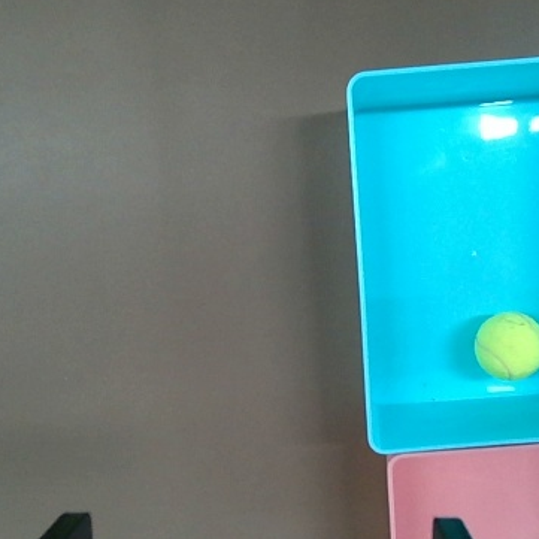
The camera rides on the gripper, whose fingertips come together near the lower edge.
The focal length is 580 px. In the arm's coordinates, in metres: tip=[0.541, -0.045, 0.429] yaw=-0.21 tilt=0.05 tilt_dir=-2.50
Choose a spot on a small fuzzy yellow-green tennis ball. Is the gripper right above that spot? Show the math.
Small fuzzy yellow-green tennis ball: pixel (512, 341)
Spot straight below the gripper: (303, 316)
Gap right in the picture ≈ 0.195 m
Gap up in the picture ≈ -0.019 m
Picture right, in the arm's axes = (cos(yaw), sin(yaw)) = (cos(-0.21), sin(-0.21)) = (0.978, -0.208)
Picture up, in the arm's axes = (-sin(yaw), cos(yaw)) = (0.208, 0.978)
Move = gap right * picture right + gap up * picture up = 0.195 * (0.978, -0.208) + (-0.019) * (0.208, 0.978) = (0.187, -0.059) m
Target = tip + move = (0.541, -0.045) + (0.187, -0.059) = (0.728, -0.104) m
Length of the move = sqrt(0.187^2 + (-0.059)^2) = 0.196 m
Lined up (within 0.02 m)? 0.196 >= 0.02, so no
